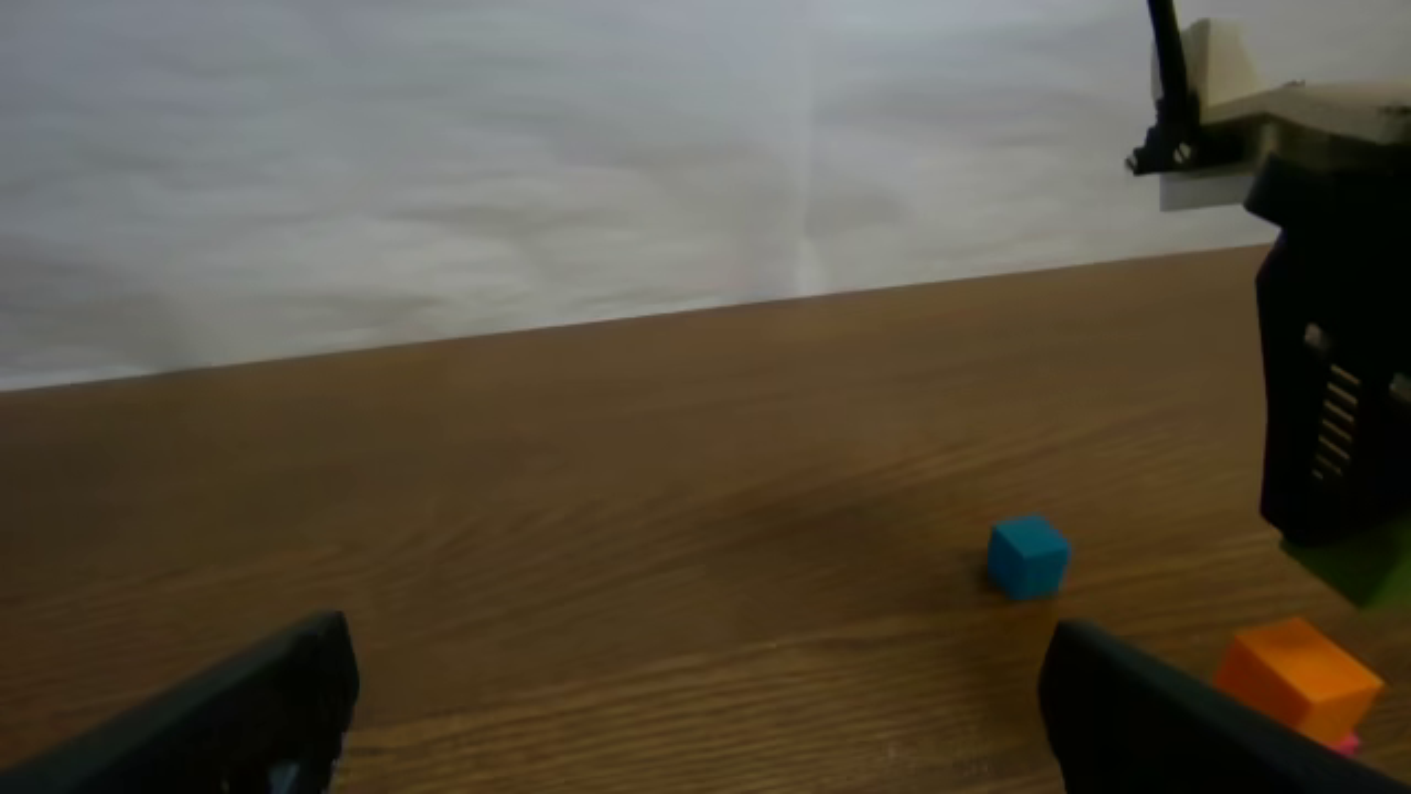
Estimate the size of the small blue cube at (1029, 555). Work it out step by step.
Real size ≈ 3.9 cm
Endpoints: (1029, 517), (1029, 598)
Size in pixels = 598 - 517 = 81 px
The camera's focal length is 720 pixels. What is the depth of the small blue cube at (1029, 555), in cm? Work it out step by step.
Depth = focal length · real size / size in pixels = 720 · 3.9 / 81 = 34.7 cm
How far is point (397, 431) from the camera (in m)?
0.490
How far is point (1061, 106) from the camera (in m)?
0.641
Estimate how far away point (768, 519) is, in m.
0.398
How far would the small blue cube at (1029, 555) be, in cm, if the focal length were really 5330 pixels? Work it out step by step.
Depth = focal length · real size / size in pixels = 5330 · 3.9 / 81 = 256.6 cm
